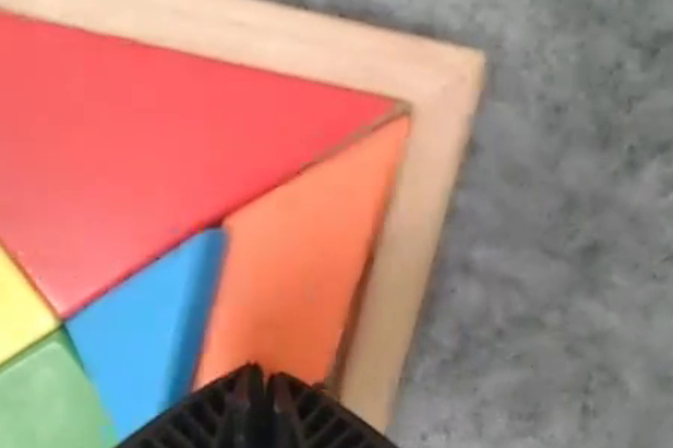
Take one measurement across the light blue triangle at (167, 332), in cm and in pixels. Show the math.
Physical span ≈ 2.0 cm
Edge pixels: (131, 277), (193, 372)
Apparent span = sqrt((193 - 131)^2 + (372 - 277)^2) = 113 px
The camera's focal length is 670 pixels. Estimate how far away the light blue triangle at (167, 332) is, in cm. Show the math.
Depth = focal length * physical span / apparent span = 670 * 2.0 / 113 = 11.9 cm
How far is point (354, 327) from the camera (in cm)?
12.2
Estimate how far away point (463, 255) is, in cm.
12.6
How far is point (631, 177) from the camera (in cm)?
12.3
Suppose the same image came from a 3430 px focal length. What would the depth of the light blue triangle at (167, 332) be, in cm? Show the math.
Depth = focal length * physical span / apparent span = 3430 * 2.0 / 113 = 60.7 cm
